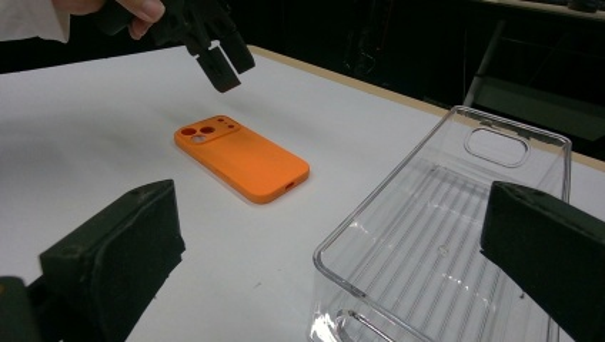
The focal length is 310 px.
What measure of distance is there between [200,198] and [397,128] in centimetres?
27.6

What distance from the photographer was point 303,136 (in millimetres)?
386

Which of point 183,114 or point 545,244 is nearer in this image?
point 545,244

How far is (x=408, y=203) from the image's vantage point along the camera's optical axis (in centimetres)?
29.6

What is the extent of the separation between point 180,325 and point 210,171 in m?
0.157

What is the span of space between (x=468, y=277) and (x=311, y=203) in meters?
0.138

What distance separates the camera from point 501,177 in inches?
12.47

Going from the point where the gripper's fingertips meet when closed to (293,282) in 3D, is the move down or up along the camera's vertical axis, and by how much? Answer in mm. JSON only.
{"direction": "down", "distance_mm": 73}

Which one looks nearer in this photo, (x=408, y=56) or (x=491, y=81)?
(x=491, y=81)

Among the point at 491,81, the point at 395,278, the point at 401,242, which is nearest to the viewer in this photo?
the point at 395,278

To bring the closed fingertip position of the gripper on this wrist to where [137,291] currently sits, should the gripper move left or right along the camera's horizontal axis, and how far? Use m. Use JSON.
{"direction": "left", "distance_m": 0.044}

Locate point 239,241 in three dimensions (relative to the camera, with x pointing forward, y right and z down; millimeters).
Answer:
(244, -50, 56)

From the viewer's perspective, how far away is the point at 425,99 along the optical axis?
5.920ft

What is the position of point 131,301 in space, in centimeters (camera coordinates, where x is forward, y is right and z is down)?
(6.3, -3.5, 2.7)

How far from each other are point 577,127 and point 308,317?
67.68 inches

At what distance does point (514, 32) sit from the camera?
4.614 feet

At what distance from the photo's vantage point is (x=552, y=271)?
6.8 centimetres

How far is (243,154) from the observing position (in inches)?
12.66

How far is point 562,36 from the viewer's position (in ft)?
4.443

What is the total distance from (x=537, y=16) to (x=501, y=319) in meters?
1.014

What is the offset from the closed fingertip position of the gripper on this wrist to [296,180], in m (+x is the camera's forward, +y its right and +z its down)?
(0.186, -0.015, 0.003)

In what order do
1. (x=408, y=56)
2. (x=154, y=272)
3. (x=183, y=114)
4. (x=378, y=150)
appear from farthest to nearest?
(x=408, y=56)
(x=183, y=114)
(x=378, y=150)
(x=154, y=272)

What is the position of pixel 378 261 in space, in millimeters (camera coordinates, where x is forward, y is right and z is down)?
(237, 59, 70)

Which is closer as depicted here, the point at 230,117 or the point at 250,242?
the point at 250,242

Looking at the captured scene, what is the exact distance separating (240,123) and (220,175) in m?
0.119

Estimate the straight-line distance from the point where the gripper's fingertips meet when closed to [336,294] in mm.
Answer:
62

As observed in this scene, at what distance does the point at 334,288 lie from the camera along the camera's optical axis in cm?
14.5
